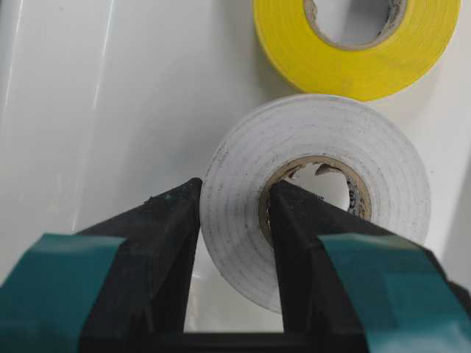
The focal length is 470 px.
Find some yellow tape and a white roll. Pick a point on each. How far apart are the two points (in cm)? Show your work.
Yellow tape: pixel (369, 73), depth: about 17.3 cm
White roll: pixel (305, 126), depth: about 12.7 cm
Offset in the image plane: about 4.0 cm
Depth offset = 17.3 - 12.7 = 4.6 cm
Straight-line distance = sqrt(offset in the image plane^2 + depth offset^2) = sqrt(4.0^2 + 4.6^2) = 6.1 cm
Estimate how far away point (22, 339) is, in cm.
8.6
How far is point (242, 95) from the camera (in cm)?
19.8
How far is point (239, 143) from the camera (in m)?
0.129
